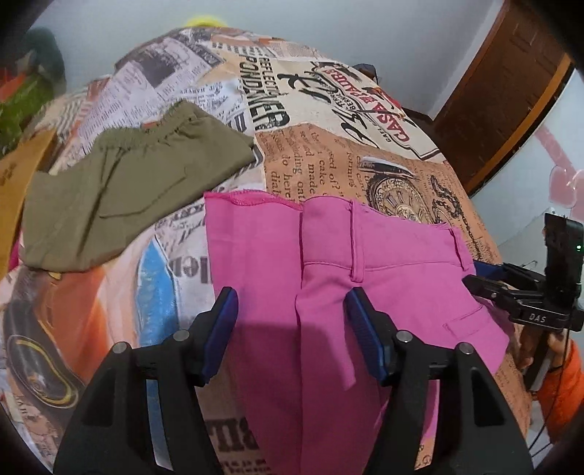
Input: Given 30 cm, is the point at 299,192 nearer the camera than that?
Output: yes
Input: Please report the distance between the lens and the point at 380,240.
Output: approx. 14.1 cm
Input: Could you estimate how far the point at 208,137 is from the camera?
Output: approx. 23.6 cm
Input: How far away from the viewer does the point at 385,183 sit?
Output: approx. 22.4 cm
Input: Which one's nearer, the point at 132,243 or the point at 293,296?
Output: the point at 293,296
Input: What distance is there between the point at 299,192 and the point at 293,296?
Output: approx. 9.1 cm
